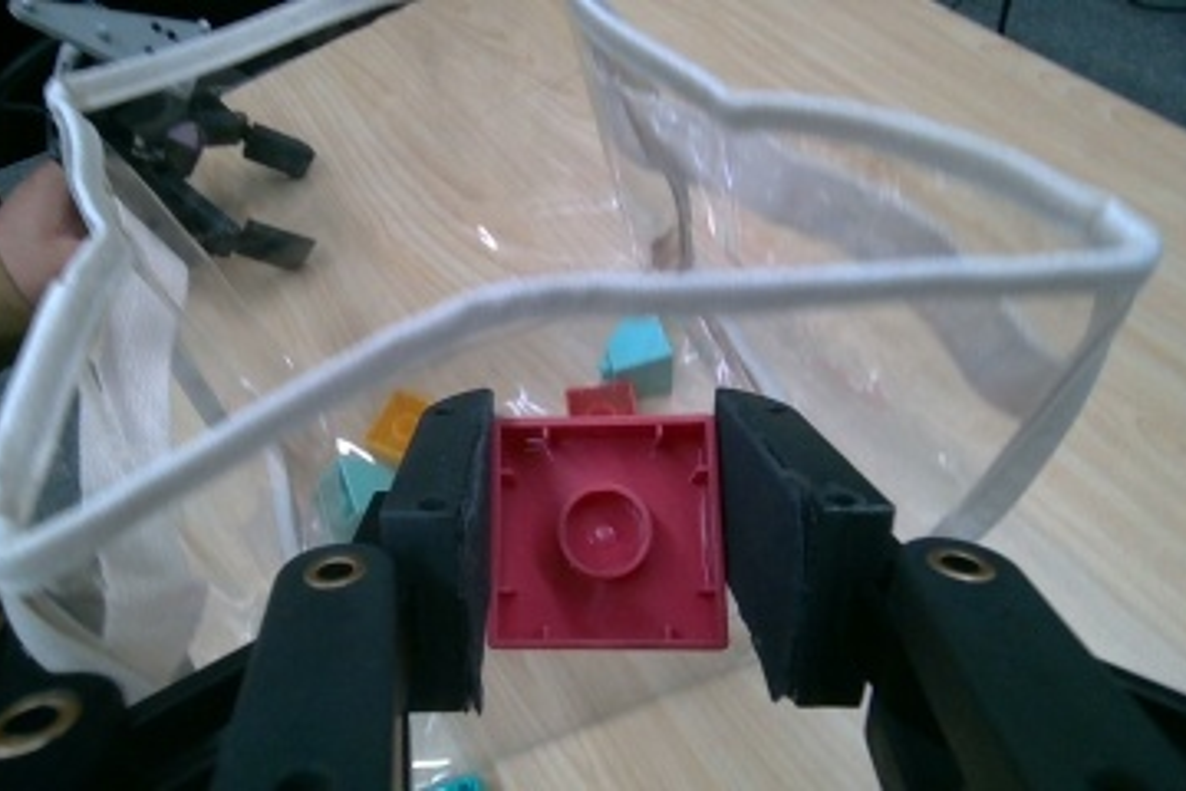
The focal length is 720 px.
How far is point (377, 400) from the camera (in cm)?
37.2
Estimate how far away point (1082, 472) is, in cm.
31.5
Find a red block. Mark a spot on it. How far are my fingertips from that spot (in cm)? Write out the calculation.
Where the fingertips would meet: at (599, 437), depth: about 11.2 cm
Red block: at (607, 532), depth: about 9.6 cm
Forward = object depth - fingertip depth = 9.6 - 11.2 = -1.6 cm
Right of the fingertips: about 0.0 cm
Down from the fingertips: about 1.2 cm
Distance = sqrt(forward^2 + right^2 + down^2) = sqrt((-1.6)^2 + 0.0^2 + 1.2^2) = 2.0 cm
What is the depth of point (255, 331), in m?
0.41
